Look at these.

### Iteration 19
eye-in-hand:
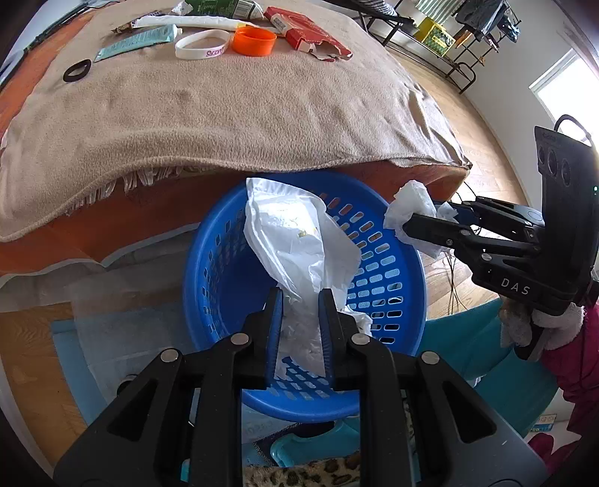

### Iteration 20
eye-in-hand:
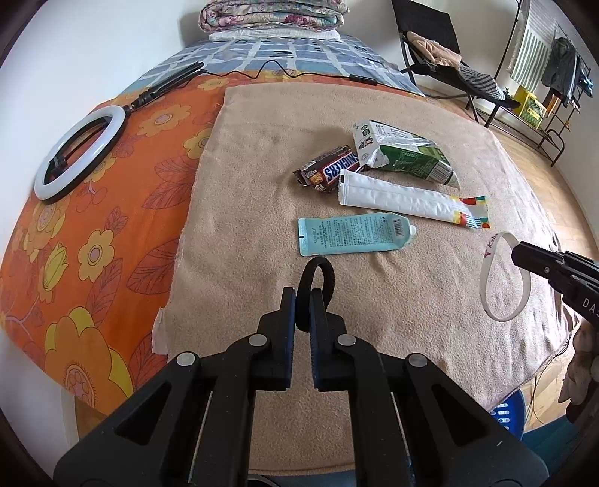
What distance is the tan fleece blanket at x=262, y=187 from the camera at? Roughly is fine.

Close to 0.21 m.

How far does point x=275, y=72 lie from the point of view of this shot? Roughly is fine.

Roughly 0.41 m.

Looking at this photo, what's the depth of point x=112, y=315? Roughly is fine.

About 0.14 m.

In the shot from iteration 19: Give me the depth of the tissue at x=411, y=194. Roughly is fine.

It's 0.14 m away.

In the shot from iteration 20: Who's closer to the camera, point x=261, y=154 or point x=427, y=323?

Point x=427, y=323 is in front.

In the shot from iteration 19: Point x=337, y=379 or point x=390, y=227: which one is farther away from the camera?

Point x=390, y=227 lies farther out.

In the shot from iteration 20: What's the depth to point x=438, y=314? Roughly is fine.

0.16 m or so.

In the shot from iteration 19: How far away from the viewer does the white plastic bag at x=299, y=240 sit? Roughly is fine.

Close to 0.11 m.

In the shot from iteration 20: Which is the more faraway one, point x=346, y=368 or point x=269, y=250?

point x=269, y=250

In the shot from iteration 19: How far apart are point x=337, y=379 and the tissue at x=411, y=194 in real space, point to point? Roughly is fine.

Around 0.12 m.

